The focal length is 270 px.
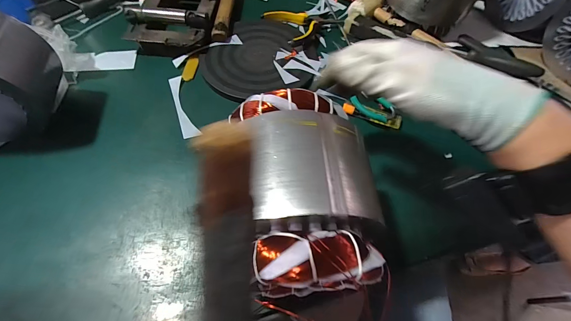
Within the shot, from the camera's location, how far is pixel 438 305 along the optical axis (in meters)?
0.449

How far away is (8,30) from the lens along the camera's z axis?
0.308m

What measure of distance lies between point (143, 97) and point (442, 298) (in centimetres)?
59.4

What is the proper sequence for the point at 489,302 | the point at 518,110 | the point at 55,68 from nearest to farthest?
the point at 518,110
the point at 55,68
the point at 489,302

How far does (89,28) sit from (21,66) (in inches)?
9.07

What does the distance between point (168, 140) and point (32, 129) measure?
170mm

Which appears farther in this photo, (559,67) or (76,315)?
(559,67)

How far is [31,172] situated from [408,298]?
0.589 meters

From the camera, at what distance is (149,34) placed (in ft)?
1.493

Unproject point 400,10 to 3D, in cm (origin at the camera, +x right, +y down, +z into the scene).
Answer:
(21.3, -27.8, 49.8)

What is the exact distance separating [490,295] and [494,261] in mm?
147

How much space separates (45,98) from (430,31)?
63.0cm

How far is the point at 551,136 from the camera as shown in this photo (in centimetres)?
17.7

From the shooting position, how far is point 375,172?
367 mm

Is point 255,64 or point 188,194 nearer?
point 188,194

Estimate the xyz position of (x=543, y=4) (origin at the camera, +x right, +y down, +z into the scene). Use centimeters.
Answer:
(45.9, -27.8, 47.9)

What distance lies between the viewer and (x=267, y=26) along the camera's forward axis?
0.504 meters

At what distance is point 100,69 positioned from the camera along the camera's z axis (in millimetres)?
453

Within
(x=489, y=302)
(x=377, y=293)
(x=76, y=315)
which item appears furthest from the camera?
(x=489, y=302)

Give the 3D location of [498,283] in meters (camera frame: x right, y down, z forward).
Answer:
(0.748, 0.432, 0.947)

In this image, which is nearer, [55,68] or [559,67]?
[55,68]

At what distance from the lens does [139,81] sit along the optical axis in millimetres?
440

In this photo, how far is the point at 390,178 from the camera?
0.364 metres
